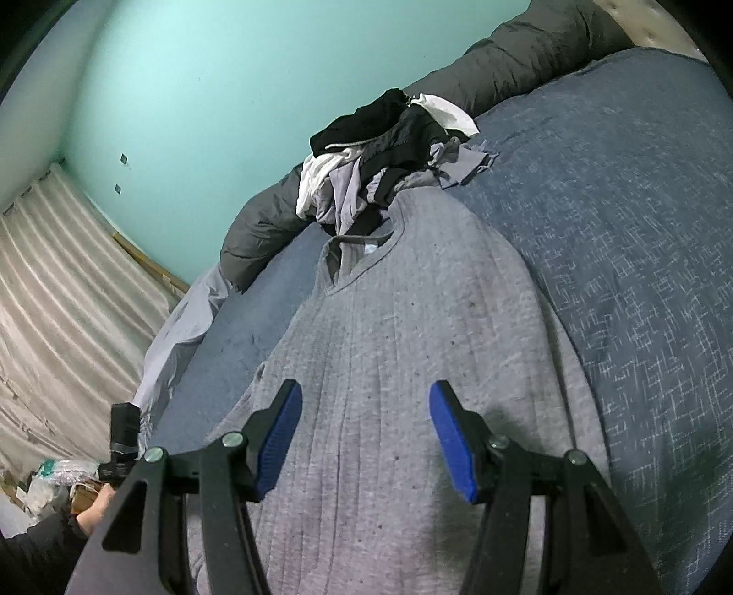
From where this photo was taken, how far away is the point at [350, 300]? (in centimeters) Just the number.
34.3
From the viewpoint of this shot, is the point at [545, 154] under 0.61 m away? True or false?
True.
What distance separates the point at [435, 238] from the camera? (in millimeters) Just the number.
270
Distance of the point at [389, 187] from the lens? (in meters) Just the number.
0.470
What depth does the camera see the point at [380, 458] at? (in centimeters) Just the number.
19.2
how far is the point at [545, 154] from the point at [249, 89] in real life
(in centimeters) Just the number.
115.2
